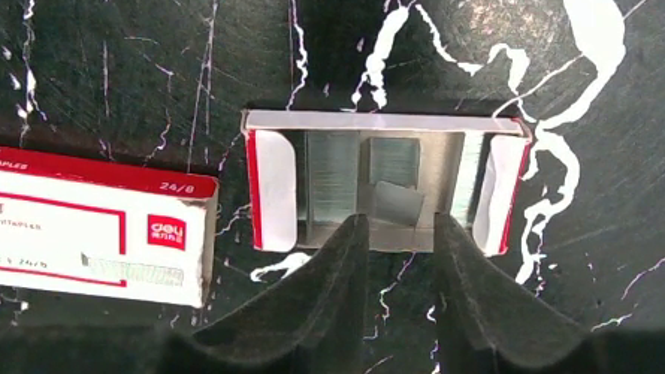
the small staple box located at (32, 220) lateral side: left
